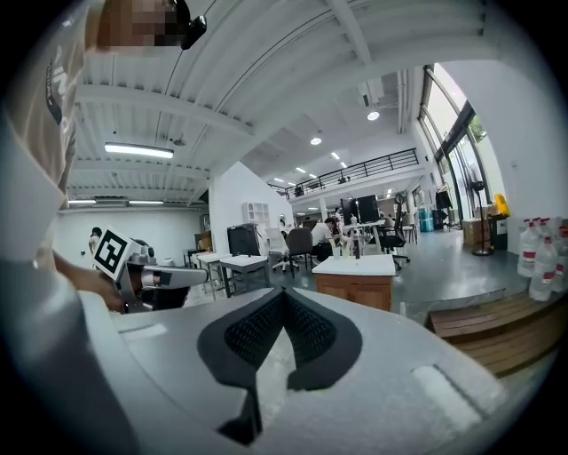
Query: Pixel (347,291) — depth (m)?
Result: around 0.847 metres
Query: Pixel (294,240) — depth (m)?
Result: around 1.980 metres
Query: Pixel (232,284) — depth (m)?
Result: around 2.129 metres
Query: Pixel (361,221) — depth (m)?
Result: around 2.174 metres
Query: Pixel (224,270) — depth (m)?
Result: around 1.868 metres
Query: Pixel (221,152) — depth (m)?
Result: around 2.396 metres
